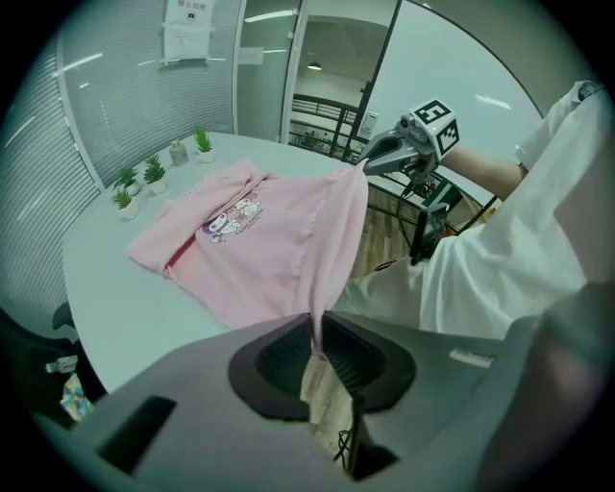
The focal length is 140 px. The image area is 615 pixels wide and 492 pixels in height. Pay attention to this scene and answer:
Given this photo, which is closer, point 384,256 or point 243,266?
point 243,266

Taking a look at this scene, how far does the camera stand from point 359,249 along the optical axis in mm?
1278

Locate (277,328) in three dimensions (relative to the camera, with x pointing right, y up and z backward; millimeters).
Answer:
(-21, -53, -81)

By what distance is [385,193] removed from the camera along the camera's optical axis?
6.448 feet

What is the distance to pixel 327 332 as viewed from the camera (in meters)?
0.099

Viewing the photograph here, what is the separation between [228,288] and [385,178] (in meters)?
2.471

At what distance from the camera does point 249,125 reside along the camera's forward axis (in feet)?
4.409

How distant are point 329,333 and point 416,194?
106.43 inches

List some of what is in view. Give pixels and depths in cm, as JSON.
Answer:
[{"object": "pink cloth", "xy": [264, 244], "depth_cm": 27.8}]

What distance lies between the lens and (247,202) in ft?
1.154

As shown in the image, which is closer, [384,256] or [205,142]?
[205,142]

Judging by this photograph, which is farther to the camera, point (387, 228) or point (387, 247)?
point (387, 228)

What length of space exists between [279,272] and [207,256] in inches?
5.71

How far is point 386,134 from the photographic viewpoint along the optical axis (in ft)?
0.755

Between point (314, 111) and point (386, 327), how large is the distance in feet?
8.228

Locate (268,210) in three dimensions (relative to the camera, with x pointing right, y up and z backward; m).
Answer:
(-0.104, 0.077, -0.338)

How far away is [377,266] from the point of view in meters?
1.205

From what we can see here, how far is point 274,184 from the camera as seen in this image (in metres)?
0.403
